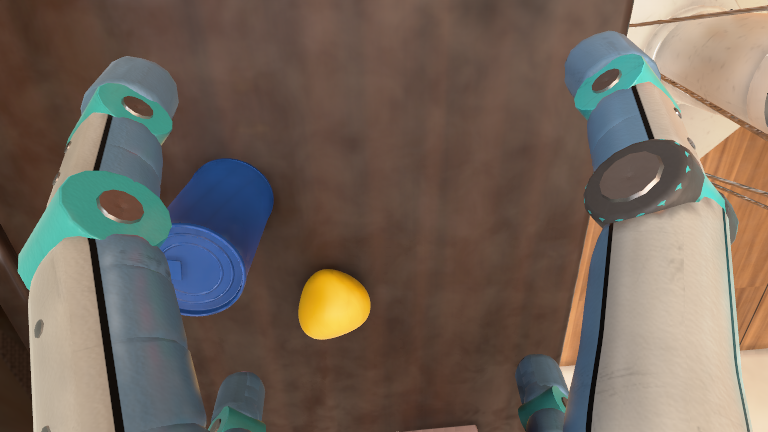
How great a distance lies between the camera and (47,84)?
0.306m

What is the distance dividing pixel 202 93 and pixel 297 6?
0.095m

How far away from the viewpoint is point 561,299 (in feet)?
1.421

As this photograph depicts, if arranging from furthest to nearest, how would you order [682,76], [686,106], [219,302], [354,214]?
[686,106] > [682,76] > [354,214] > [219,302]

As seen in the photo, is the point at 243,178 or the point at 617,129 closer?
the point at 617,129

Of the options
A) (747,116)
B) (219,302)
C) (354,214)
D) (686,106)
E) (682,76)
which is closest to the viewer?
(219,302)

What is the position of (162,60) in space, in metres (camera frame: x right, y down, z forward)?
(-0.157, -0.111, 0.304)

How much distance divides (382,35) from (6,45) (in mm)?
258

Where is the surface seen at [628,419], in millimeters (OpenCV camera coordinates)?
(24, 20, 42)

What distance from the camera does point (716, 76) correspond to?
2.164 ft

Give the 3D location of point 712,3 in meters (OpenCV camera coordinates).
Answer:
(0.602, -0.389, 0.783)

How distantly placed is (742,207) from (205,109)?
1.546 meters

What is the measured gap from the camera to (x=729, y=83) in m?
0.638

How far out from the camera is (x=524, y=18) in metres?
0.307

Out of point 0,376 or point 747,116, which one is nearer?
point 0,376

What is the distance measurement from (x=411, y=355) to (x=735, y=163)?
4.143 ft

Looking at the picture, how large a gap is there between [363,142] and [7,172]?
0.915 feet

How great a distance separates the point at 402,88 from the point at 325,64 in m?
0.060

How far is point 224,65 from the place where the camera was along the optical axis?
30.8 cm

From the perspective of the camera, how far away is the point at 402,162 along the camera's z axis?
13.87 inches

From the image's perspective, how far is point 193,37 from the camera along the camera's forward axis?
298 millimetres

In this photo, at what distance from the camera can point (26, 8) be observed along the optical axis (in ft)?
0.930
